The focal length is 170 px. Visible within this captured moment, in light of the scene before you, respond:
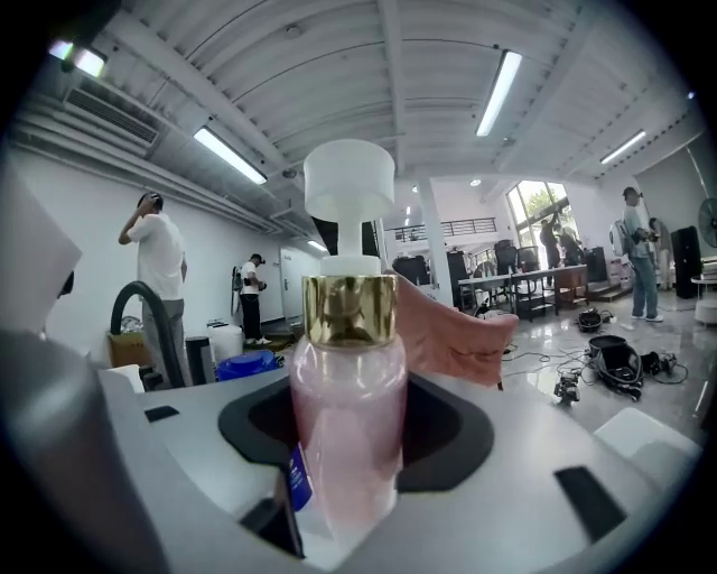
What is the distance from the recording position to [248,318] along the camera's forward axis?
2652 mm

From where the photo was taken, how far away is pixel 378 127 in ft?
5.865

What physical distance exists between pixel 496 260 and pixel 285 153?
4.110 metres

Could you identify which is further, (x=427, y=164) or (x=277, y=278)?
(x=277, y=278)

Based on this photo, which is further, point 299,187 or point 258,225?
point 258,225

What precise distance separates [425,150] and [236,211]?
351.8cm

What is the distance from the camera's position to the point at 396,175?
264.3cm

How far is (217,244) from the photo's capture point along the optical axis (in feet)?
8.501

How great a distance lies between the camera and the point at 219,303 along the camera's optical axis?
251.9 cm

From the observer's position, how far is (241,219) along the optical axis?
9.748 feet

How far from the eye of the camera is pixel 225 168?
1.931m

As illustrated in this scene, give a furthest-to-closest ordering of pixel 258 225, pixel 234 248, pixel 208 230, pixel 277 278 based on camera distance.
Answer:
pixel 277 278 > pixel 258 225 > pixel 234 248 > pixel 208 230

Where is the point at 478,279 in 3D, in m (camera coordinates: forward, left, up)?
(2.309, -1.833, 0.061)

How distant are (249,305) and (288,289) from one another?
1982 mm

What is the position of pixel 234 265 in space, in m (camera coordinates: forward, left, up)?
(2.969, 2.563, 0.377)

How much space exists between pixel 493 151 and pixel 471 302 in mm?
2759

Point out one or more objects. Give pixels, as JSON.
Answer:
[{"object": "pink bottle", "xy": [348, 405]}]

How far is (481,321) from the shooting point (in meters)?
0.618
